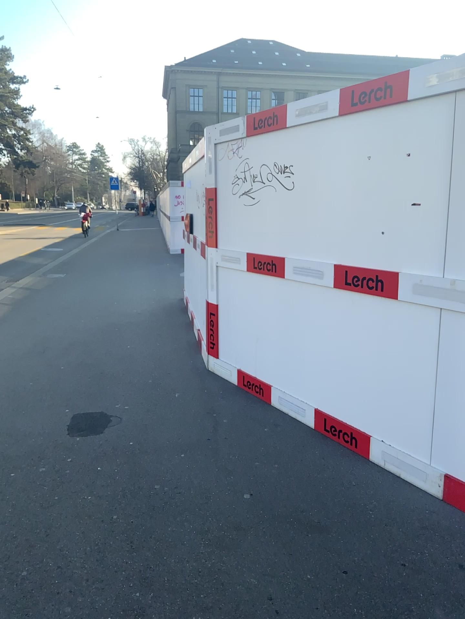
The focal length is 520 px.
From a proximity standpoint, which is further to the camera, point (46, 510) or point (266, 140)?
point (266, 140)

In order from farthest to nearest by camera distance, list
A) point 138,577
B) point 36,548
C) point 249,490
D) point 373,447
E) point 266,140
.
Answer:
point 266,140 → point 373,447 → point 249,490 → point 36,548 → point 138,577

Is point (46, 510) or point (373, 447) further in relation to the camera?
point (373, 447)

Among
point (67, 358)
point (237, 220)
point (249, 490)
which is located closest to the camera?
point (249, 490)

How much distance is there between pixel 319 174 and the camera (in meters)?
3.18

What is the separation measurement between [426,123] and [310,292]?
129cm

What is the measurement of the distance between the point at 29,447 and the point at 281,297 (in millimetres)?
1915

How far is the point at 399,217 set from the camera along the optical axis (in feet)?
8.82

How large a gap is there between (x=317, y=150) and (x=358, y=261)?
29.2 inches

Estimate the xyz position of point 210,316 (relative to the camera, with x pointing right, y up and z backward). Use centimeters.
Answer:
(-18, -12, -458)

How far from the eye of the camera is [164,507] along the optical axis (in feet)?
8.48

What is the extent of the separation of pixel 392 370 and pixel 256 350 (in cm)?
138

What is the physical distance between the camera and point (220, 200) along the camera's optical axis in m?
4.21

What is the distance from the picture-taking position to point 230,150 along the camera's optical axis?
4.01 meters

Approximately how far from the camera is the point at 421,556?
2.21 meters

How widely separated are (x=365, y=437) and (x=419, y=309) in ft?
2.91

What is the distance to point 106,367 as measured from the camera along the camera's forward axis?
4.60 metres

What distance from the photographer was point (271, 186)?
3639 millimetres

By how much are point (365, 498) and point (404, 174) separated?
1.66m

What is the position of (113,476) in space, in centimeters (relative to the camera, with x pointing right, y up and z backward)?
(-65, -96, -286)

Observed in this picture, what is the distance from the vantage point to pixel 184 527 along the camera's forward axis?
7.97ft

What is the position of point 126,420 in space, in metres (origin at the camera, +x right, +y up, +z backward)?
(-0.73, -0.82, -3.61)

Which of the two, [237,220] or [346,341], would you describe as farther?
[237,220]
